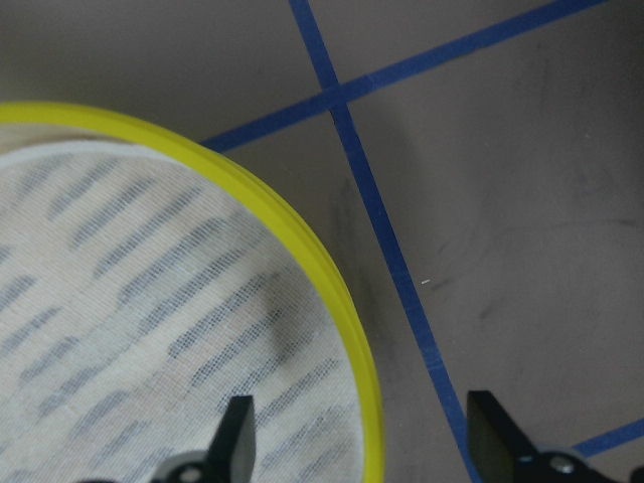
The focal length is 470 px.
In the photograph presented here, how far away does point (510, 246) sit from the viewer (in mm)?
263

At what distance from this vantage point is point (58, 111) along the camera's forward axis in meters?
0.147

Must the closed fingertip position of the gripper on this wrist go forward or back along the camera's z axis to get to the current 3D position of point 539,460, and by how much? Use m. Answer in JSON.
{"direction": "back", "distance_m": 0.051}

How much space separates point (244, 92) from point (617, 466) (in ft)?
0.998

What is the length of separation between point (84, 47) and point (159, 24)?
0.145ft

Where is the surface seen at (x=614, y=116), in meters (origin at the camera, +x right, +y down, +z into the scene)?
(0.161, -0.069, 0.260)

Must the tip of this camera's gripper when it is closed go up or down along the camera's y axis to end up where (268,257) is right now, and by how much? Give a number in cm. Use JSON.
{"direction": "up", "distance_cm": 5.3}

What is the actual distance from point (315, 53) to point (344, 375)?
0.176m

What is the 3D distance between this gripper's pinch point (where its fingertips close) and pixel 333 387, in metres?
0.018

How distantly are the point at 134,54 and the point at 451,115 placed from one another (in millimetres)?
180

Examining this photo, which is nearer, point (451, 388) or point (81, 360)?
point (81, 360)

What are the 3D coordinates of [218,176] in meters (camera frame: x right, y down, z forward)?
(-0.034, -0.019, 0.145)

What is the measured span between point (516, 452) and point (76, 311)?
15.8 cm

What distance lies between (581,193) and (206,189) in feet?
0.684

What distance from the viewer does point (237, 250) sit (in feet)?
0.572

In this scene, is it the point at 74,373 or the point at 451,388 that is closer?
the point at 74,373

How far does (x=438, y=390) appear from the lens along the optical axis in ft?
0.875

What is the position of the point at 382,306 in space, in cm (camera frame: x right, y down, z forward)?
(3.1, 3.9, 26.5)

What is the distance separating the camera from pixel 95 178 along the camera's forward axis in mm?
174

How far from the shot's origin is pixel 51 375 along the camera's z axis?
178mm

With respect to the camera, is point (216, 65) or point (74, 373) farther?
point (216, 65)

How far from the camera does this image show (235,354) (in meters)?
0.177

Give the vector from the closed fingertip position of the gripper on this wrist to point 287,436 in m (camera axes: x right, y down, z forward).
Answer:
(-0.026, 0.016, 0.018)

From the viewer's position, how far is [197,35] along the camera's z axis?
0.846ft

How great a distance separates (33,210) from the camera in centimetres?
17.4
